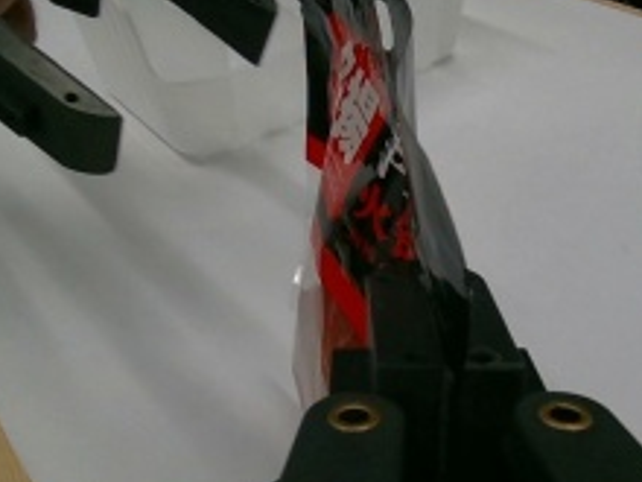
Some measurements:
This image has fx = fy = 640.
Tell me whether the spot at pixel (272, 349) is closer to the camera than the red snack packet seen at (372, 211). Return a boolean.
false

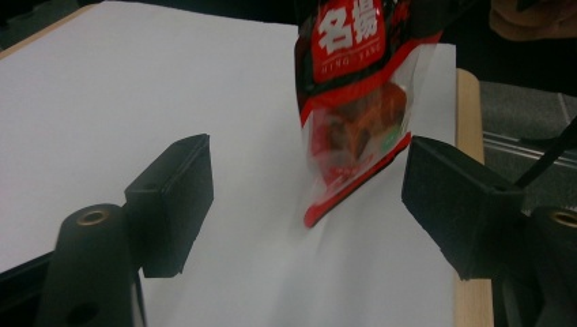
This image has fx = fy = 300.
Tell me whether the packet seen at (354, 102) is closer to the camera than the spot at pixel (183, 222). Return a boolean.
false

